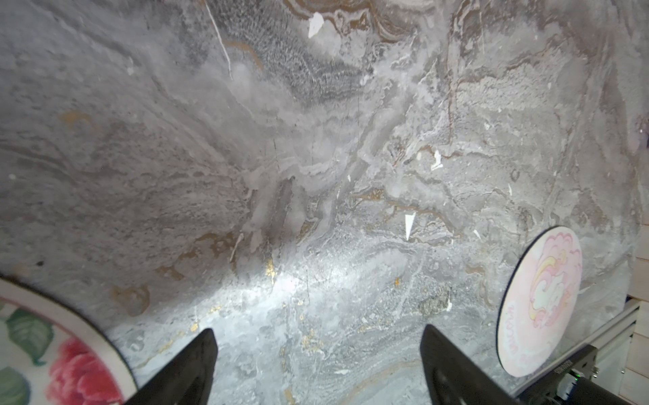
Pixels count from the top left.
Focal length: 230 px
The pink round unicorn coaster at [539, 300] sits 311 mm from the gripper's fingertips.
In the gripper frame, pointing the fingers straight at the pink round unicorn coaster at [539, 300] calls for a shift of 256 mm to the right and 124 mm down.
